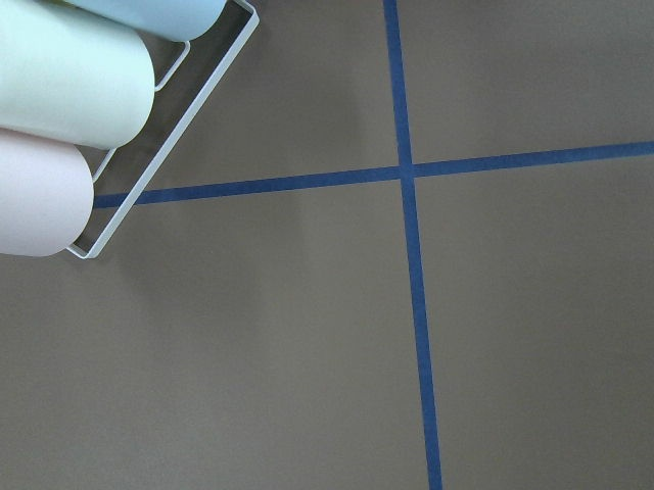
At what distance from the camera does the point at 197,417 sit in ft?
1.194

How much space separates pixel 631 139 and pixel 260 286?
29.5cm

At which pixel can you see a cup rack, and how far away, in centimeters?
[169, 145], 35.5 centimeters

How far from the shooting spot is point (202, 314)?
0.362 meters

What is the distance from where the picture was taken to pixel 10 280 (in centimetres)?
36.8

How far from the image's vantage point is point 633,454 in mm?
351

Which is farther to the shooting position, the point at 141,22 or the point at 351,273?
the point at 351,273

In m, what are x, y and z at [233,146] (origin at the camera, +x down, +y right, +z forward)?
(-0.077, -0.071, 0.359)

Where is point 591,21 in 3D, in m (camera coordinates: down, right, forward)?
(-0.166, 0.193, 0.346)

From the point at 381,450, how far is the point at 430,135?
0.786ft

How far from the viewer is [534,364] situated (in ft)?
1.157

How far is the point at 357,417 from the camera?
359 millimetres

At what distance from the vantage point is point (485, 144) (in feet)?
1.152

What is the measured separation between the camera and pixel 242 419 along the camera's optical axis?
14.28 inches

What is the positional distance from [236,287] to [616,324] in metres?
0.284

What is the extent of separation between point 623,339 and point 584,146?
0.145 meters

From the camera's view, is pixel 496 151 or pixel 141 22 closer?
pixel 141 22

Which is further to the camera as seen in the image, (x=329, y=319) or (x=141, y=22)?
(x=329, y=319)
